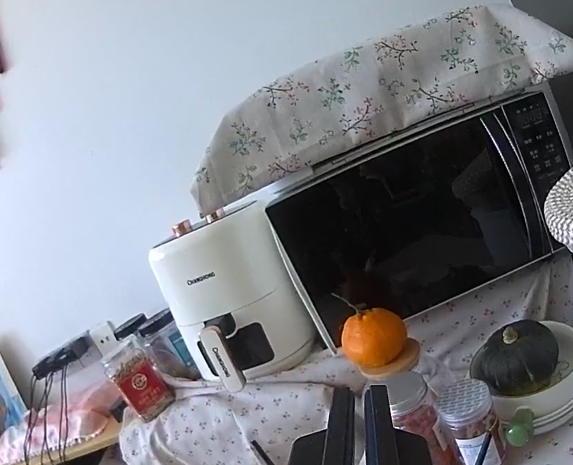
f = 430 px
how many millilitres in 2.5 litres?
There are 2,500 millilitres in 2.5 litres.
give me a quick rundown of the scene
A tilted view of a counter covered with a floral cloth, against a pale wall. A white air fryer stands beside a large black-fronted microwave that has another floral cloth draped over its top. Around them are several jars, an orange fruit and a dark green squash, with dark gripper fingers at the bottom edge.
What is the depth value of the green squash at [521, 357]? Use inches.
16.1
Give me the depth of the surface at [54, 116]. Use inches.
38.0
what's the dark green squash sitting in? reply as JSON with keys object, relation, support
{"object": "dark green squash", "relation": "in", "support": "white bowl"}
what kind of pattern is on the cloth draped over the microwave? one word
Floral
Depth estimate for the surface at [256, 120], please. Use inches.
21.9
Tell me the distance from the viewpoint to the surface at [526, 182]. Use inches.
21.1
